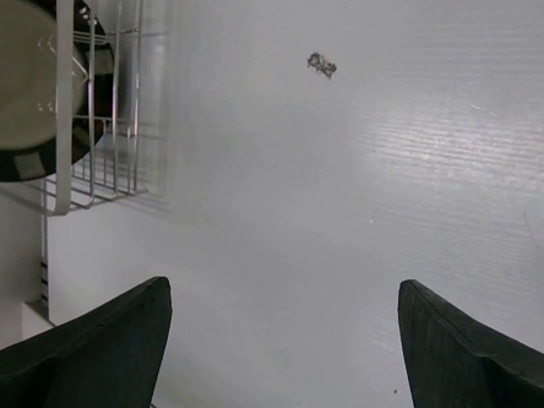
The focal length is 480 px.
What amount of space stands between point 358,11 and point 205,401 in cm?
39.9

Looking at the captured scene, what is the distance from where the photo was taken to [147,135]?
21.61 inches

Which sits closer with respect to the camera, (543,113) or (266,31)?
(543,113)

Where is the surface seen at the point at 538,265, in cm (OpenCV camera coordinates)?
(14.9, 3.4, 25.7)

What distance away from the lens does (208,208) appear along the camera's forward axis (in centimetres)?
47.6

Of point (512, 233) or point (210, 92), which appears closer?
point (512, 233)

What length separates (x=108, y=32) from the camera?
59.5cm

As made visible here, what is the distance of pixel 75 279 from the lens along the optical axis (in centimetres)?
72.2

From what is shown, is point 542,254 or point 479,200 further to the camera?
point 479,200

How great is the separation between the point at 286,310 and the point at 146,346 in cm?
28.5

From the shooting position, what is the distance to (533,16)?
0.256 m

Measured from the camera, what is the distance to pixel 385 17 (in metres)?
0.323

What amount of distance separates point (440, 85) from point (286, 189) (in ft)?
0.496

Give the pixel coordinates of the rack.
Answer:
[94, 169]

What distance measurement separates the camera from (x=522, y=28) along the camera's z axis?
261mm

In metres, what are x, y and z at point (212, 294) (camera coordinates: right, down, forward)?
(-0.059, 0.090, 0.478)

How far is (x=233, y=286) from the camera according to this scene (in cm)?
45.4

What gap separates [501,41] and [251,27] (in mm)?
219
